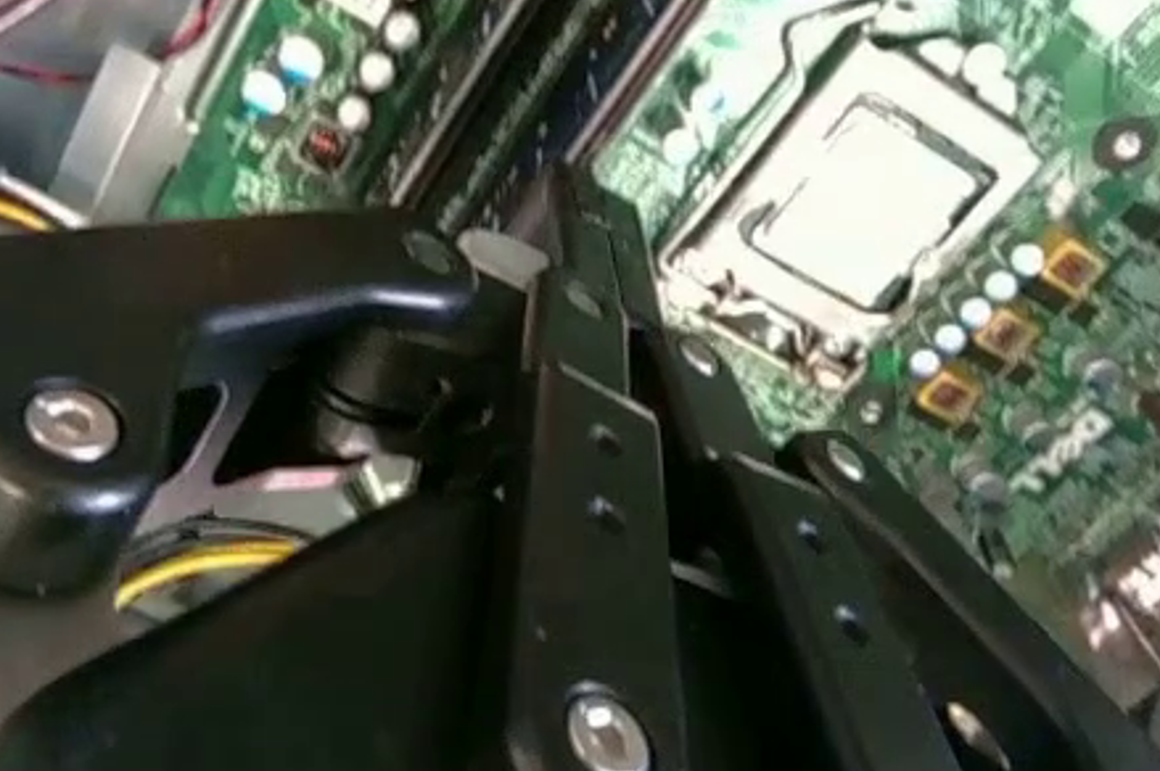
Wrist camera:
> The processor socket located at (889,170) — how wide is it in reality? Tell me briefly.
Looks like 66 millimeters.
